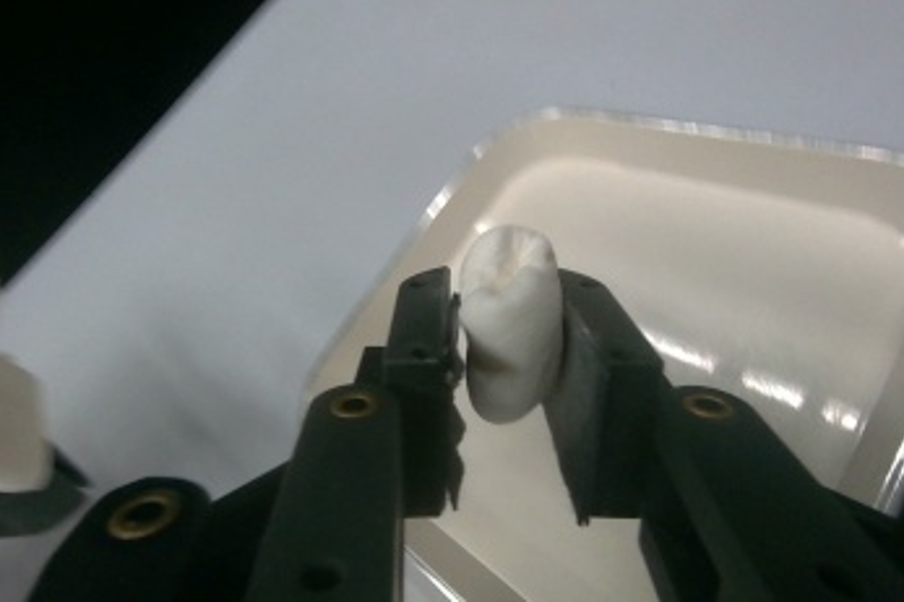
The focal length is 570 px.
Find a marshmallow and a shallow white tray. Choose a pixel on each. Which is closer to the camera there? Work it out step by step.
Marshmallow: at (509, 314), depth ≈ 8.5 cm
Shallow white tray: at (785, 251), depth ≈ 15.8 cm
Depths: 8.5 < 15.8
Closer to the camera: marshmallow
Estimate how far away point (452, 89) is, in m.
0.28
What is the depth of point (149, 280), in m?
0.32
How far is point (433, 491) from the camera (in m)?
0.08
